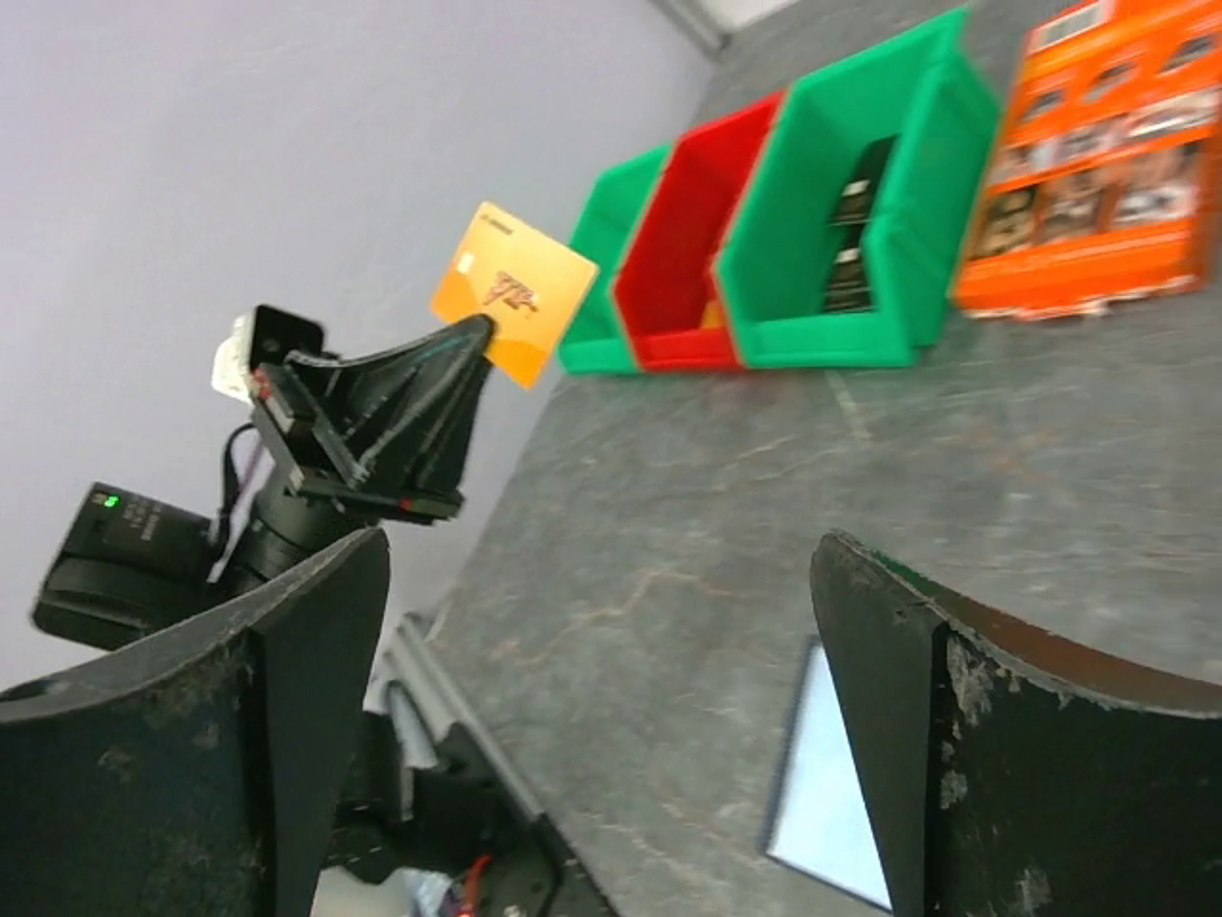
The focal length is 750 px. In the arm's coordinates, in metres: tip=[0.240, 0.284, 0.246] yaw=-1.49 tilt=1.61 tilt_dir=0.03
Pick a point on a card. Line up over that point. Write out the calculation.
Card: pixel (510, 272)
Going straight down, the gripper lands at: (1089, 801)
Gap right in the picture ≈ -0.060 m
Gap up in the picture ≈ 0.176 m
Picture right, in the arm's axes = (cos(yaw), sin(yaw)) = (cos(-1.49), sin(-1.49)) = (0.081, -0.997)
Picture up, in the arm's axes = (-sin(yaw), cos(yaw)) = (0.997, 0.081)
Move = gap right × picture right + gap up × picture up = -0.060 × (0.081, -0.997) + 0.176 × (0.997, 0.081) = (0.171, 0.074) m
Goal = tip + move = (0.240, 0.284) + (0.171, 0.074) = (0.411, 0.358) m
Distance to move = √(0.171² + 0.074²) = 0.186 m
Lined up before the move (within 0.02 m)? 0.186 ≥ 0.02, so no
